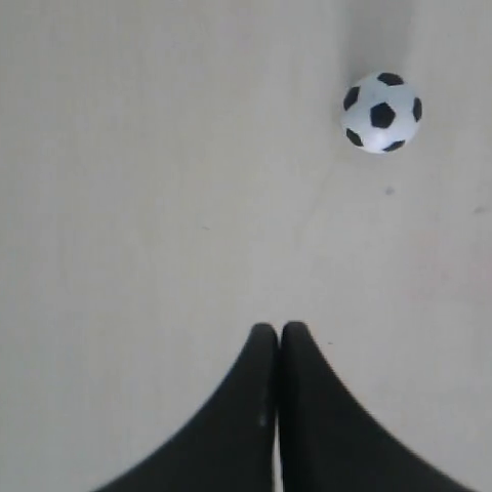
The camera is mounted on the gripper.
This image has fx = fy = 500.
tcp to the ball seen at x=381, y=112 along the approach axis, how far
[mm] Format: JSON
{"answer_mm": 106}
